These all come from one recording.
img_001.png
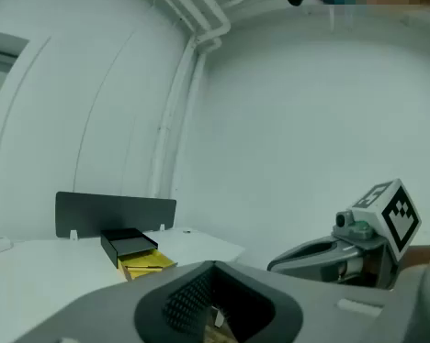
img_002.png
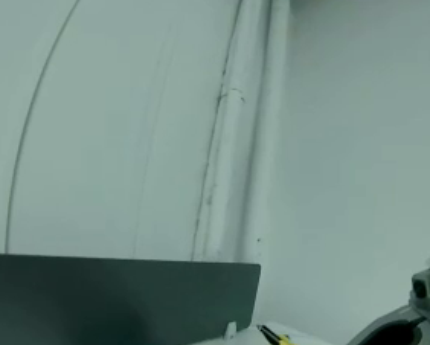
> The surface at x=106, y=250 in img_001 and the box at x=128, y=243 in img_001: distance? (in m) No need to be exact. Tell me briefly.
That's roughly 0.12 metres.
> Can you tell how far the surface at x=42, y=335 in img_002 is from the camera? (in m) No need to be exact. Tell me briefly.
Maybe 0.29 metres.
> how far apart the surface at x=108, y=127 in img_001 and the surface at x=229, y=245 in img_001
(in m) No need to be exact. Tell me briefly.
I get 1.17 metres.
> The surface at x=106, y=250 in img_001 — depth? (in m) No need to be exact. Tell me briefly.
0.48 metres from the camera.
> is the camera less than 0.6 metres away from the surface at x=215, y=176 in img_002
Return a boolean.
false
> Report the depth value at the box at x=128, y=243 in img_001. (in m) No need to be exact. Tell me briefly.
0.53 metres from the camera.
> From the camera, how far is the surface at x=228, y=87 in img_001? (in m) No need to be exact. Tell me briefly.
Its depth is about 1.43 metres.
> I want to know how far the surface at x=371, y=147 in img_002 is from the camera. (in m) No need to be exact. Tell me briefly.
0.83 metres from the camera.
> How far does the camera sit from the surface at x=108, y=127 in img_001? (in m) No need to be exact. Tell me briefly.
I'd estimate 0.76 metres.
